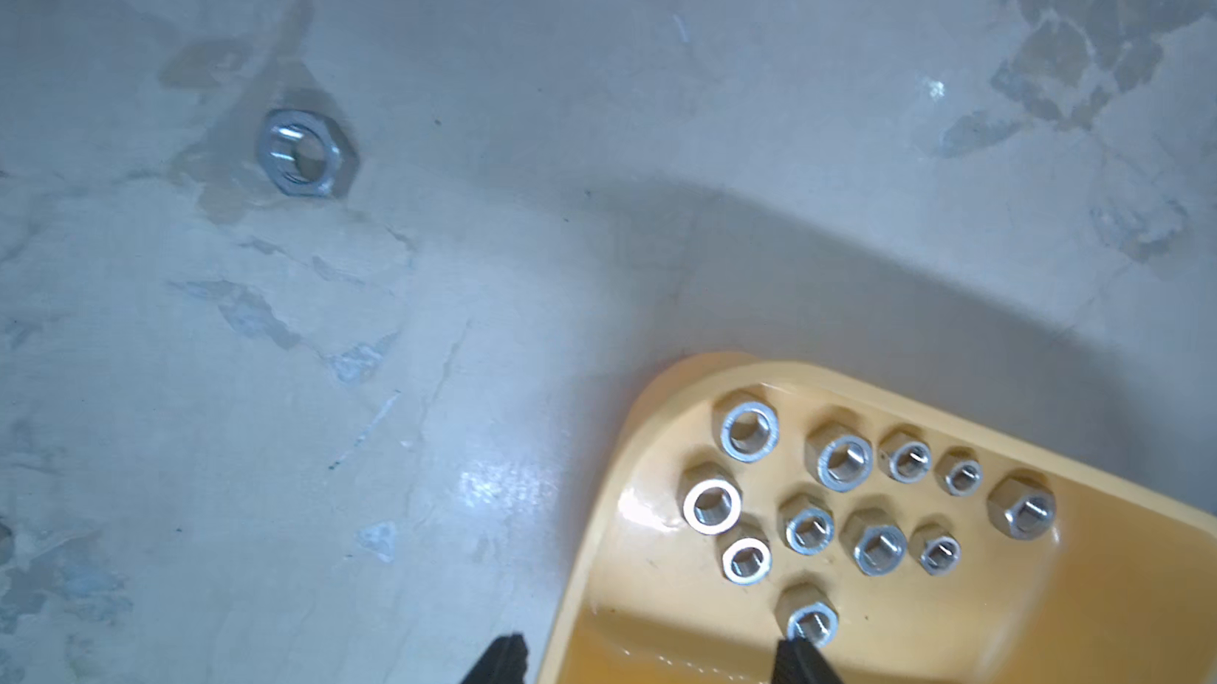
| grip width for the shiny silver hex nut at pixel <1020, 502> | 32mm. |
